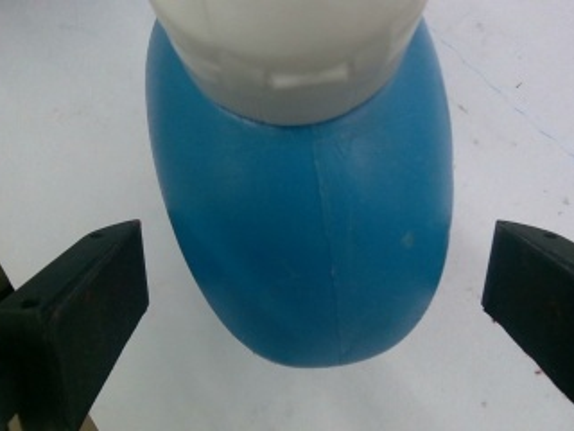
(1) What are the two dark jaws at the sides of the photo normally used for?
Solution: They are used for gripping and holding objects.
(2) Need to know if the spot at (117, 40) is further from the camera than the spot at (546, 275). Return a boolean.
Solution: true
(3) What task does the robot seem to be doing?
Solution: Reaching to grasp a bottle
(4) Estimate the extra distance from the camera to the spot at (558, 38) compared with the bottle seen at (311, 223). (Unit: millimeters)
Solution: 196
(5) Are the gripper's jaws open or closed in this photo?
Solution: The jaws are open, with a wide gap between them.
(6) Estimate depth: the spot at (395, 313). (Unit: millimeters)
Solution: 63
